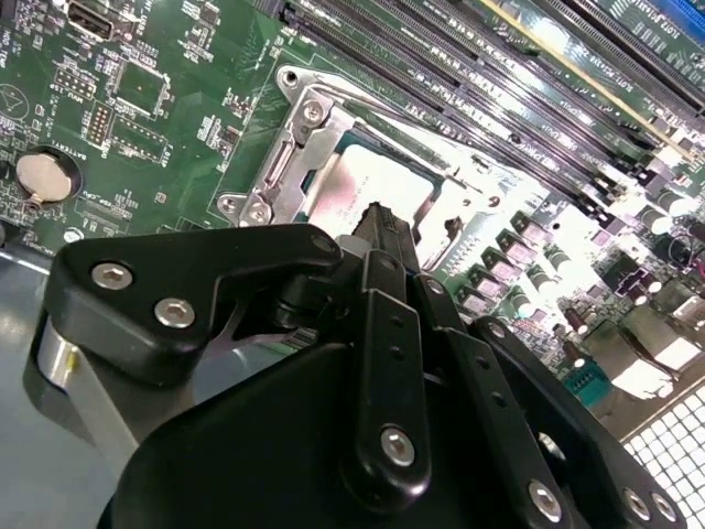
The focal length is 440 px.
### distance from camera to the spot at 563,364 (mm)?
233mm

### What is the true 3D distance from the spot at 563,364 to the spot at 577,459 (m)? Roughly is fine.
0.15m

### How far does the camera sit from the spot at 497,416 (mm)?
81mm

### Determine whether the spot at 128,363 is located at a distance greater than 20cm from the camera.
no

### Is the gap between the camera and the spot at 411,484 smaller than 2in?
no

